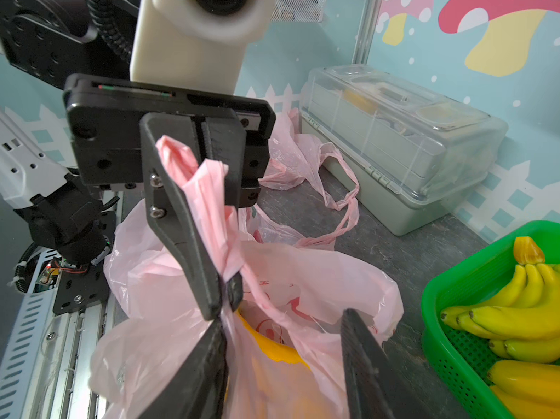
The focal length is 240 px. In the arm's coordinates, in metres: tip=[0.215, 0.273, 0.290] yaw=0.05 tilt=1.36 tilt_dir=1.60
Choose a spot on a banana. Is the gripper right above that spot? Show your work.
Banana: pixel (540, 322)
Going straight down, the gripper lands: below the picture
Offset right in the picture: about 0.338 m
Offset up in the picture: about 0.103 m
Picture right, in the arm's axes = (cos(yaw), sin(yaw)) = (cos(0.05), sin(0.05)) = (0.999, 0.050)
Picture up, in the arm's axes = (-sin(yaw), cos(yaw)) = (-0.050, 0.999)
Move = offset right * picture right + offset up * picture up = 0.338 * (0.999, 0.050) + 0.103 * (-0.050, 0.999) = (0.333, 0.120) m
Target = tip + move = (0.215, 0.273) + (0.333, 0.120) = (0.548, 0.393) m
Length of the move = sqrt(0.333^2 + 0.120^2) = 0.354 m
Lined up (within 0.02 m)? 0.354 >= 0.02, so no
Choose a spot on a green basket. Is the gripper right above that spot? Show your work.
Green basket: pixel (458, 362)
Going straight down, the gripper lands: below the picture
Offset right in the picture: about 0.204 m
Offset up in the picture: about 0.058 m
Picture right, in the arm's axes = (cos(yaw), sin(yaw)) = (cos(0.05), sin(0.05)) = (0.999, 0.050)
Picture up, in the arm's axes = (-sin(yaw), cos(yaw)) = (-0.050, 0.999)
Move = offset right * picture right + offset up * picture up = 0.204 * (0.999, 0.050) + 0.058 * (-0.050, 0.999) = (0.201, 0.068) m
Target = tip + move = (0.215, 0.273) + (0.201, 0.068) = (0.416, 0.341) m
Length of the move = sqrt(0.201^2 + 0.068^2) = 0.212 m
Lined up (within 0.02 m)? 0.212 >= 0.02, so no
